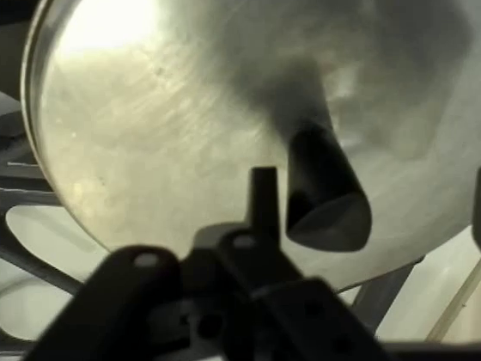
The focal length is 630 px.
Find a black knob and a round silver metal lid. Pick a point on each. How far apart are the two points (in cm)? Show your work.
Black knob: at (325, 191), depth: about 15.7 cm
Round silver metal lid: at (250, 59), depth: about 16.6 cm
Difference across the image: about 3.9 cm
Depth difference = 16.6 - 15.7 = 0.9 cm
Distance = sqrt(difference across the image^2 + depth difference^2) = sqrt(3.9^2 + 0.9^2) = 4.0 cm
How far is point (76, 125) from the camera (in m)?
0.172
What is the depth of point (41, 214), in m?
0.355
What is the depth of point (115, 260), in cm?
11.6
